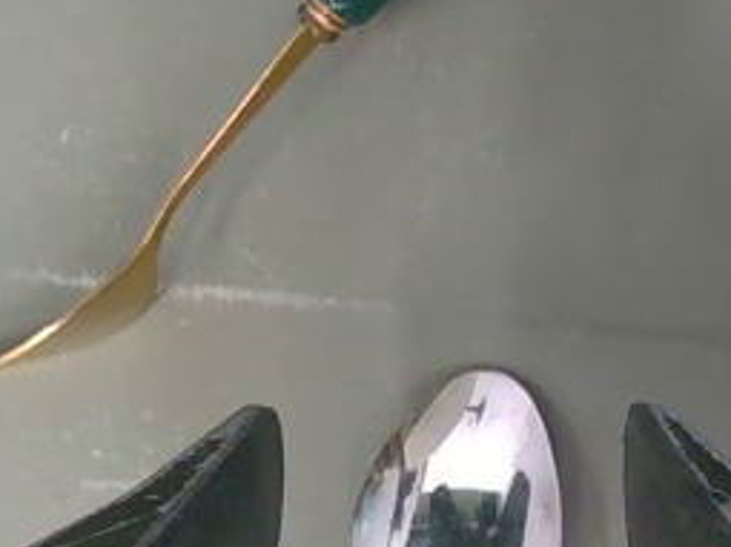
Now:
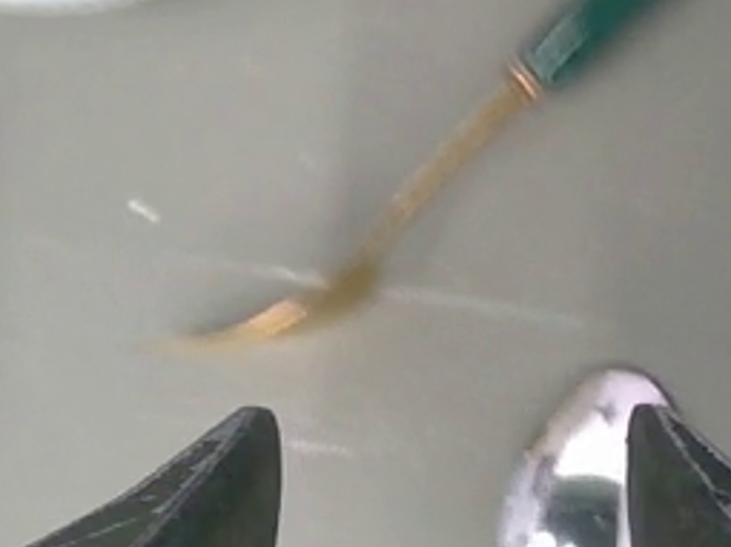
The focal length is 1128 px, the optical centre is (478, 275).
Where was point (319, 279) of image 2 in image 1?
[94, 281]
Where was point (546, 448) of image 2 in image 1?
[404, 469]
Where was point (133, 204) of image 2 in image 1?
out of view
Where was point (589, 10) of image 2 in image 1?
out of view
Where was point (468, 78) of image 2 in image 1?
[254, 15]
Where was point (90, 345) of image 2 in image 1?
out of view
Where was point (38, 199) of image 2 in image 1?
out of view
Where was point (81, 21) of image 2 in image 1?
out of view
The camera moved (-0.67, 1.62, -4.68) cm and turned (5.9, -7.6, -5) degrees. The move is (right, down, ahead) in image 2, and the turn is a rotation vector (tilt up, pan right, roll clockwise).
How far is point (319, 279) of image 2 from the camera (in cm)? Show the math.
In image 1: (94, 281)
Lens distortion: small
With the camera's turn undone = (94, 281) rotated by (-5.9, 7.6, 5) degrees = (249, 369)
Disparity in y = 369 − 279 = 90 px
Pixels from centre = 369 − 275 = 94 px
Depth = (focal length × move down − pixels from centre × move ahead) / disparity = (1128 × 1.62 − 94 × (-4.68)) / 90 = (1827.36 − (-439.92)) / 90 = 2267.28 / 90 = 25.2 cm
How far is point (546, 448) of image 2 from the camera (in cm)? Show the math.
In image 1: (404, 469)
Lens distortion: small
With the camera's turn undone = (404, 469) rotated by (-5.9, 7.6, 5) degrees = (532, 590)
Disparity in y = 590 − 448 = 142 px
Pixels from centre = 590 − 275 = 315 px
Depth = (focal length × move down − pixels from centre × move ahead) / disparity = (1128 × 1.62 − 315 × (-4.68)) / 142 = (1827.36 − (-1474.2)) / 142 = 3301.56 / 142 = 23.3 cm
